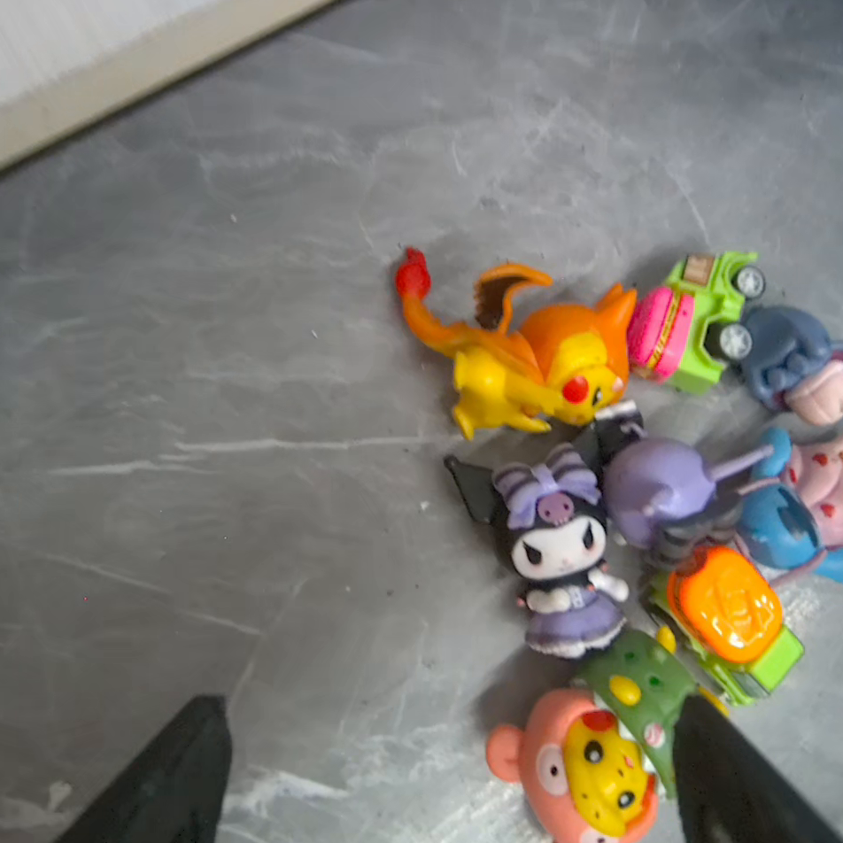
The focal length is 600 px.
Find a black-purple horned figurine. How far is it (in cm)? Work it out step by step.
Pixel: (539, 502)
Endpoints: (504, 562), (605, 516)
Apparent size = √((605 − 504)² + (562 − 516)²) = 111 px
Actual size ≈ 3.4 cm
Depth = focal length × actual size / apparent size = 600 × 3.4 / 111 = 18.4 cm
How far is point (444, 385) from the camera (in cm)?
21.8
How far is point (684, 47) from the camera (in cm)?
26.1
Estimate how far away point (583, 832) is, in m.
0.158
